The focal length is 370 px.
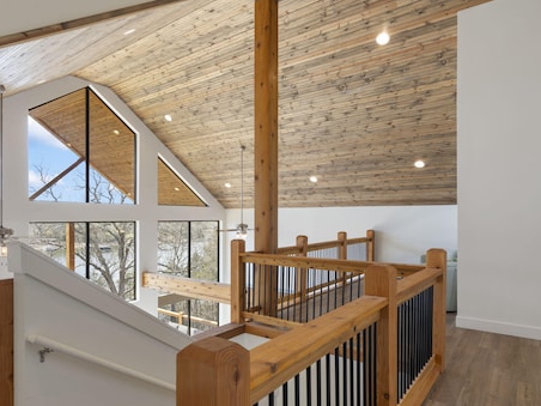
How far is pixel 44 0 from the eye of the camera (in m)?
2.45

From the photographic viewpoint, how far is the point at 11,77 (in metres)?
4.34

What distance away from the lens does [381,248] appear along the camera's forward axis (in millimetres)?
8150

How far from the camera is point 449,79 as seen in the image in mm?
5437

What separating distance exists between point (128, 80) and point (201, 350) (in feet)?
24.6

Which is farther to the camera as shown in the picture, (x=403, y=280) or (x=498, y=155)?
(x=498, y=155)

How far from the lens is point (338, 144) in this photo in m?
7.00

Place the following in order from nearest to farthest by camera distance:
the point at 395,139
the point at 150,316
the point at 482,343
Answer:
the point at 150,316 < the point at 482,343 < the point at 395,139

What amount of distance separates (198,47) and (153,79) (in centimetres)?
161

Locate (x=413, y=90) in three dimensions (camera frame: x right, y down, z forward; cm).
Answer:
(206, -164, 572)

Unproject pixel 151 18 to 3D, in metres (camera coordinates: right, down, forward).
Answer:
(-1.39, -2.13, 4.19)

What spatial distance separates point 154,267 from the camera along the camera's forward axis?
8586 mm

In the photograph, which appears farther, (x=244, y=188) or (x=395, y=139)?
(x=244, y=188)

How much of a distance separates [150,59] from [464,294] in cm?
584

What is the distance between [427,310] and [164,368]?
1.99 meters

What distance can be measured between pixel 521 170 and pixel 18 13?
4736 mm

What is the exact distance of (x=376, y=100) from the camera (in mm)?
6006

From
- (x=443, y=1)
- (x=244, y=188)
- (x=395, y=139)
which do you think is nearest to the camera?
(x=443, y=1)

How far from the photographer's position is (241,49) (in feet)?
18.8

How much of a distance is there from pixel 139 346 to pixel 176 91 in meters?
5.96

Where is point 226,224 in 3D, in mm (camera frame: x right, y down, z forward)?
(-1307, 635, 10576)

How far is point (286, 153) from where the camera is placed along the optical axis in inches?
302

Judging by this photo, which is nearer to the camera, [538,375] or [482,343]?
[538,375]
